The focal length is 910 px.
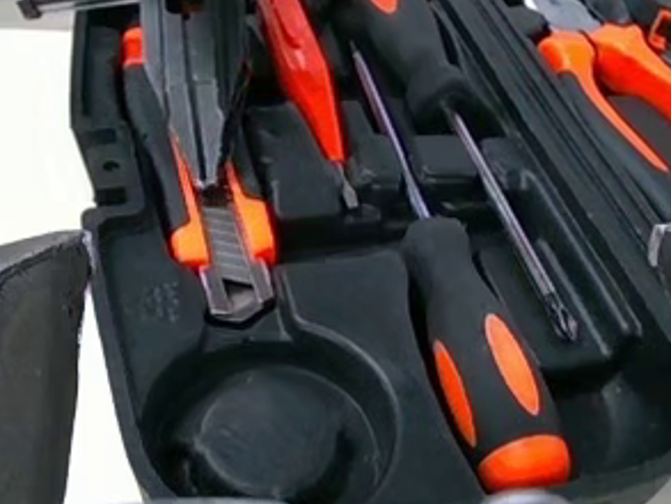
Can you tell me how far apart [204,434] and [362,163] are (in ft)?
0.330

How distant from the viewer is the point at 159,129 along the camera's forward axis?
271 mm

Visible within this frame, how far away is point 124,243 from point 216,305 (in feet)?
0.105

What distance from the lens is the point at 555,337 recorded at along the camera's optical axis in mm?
240

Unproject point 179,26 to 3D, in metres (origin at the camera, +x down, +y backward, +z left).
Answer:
(-0.067, -0.265, 0.046)

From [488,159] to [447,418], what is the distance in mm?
92

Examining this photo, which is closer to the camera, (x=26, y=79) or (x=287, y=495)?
(x=287, y=495)

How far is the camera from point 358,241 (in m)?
0.267

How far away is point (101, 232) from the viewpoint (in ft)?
0.778

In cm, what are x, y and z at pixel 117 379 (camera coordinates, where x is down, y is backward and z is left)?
(2.9, -20.8, 5.0)

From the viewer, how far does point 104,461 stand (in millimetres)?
220

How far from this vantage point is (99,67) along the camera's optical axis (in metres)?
0.291

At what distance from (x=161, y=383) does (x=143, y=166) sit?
0.075 metres

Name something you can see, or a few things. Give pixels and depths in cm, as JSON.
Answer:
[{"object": "knife", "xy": [237, 239], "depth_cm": 24.4}]

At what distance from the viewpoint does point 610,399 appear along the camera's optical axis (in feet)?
0.764

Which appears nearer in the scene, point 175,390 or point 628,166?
point 175,390

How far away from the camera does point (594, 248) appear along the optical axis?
25.3 centimetres

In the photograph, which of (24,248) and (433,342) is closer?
(24,248)
